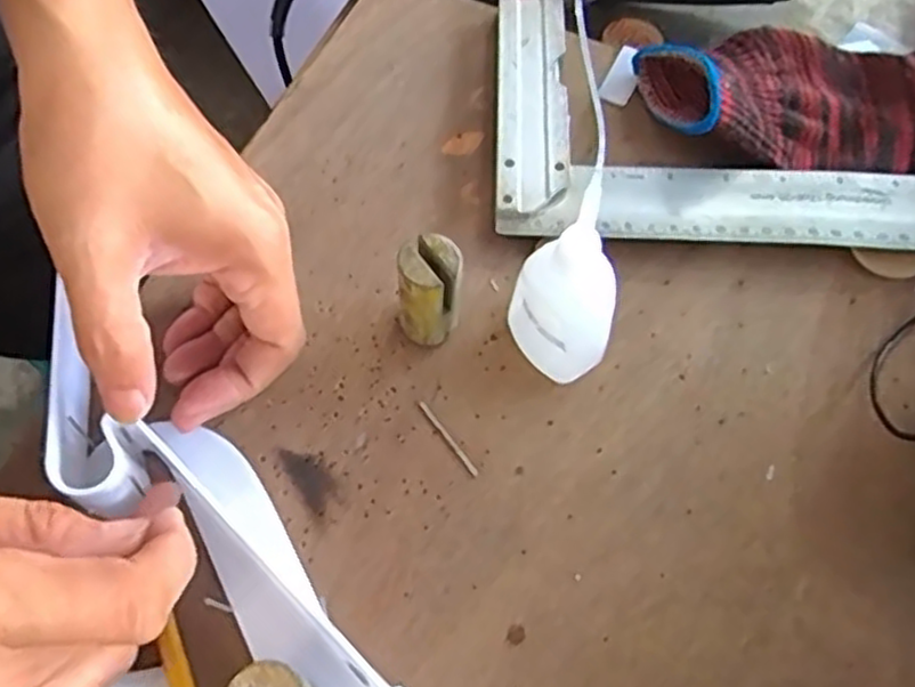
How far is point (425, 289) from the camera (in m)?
0.316
